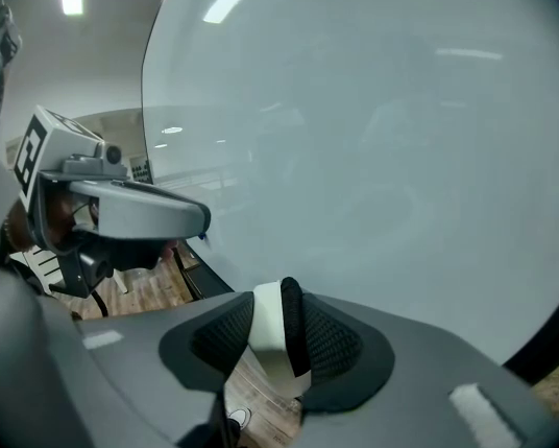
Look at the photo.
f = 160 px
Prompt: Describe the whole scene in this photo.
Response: A large, glossy pale panel fills most of the view, reflecting ceiling lights. In front of it are the grey jaws of a gripper, and on the left is another grey gripper with a black-and-white marker cube attached. A wood-look floor and part of a shoe can be seen below.

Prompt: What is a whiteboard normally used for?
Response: Writing and drawing with erasable markers

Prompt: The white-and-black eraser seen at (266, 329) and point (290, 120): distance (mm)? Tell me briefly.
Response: Somewhere around 176 mm.

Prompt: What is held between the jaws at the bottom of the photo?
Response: A white and black block-like object, like an eraser

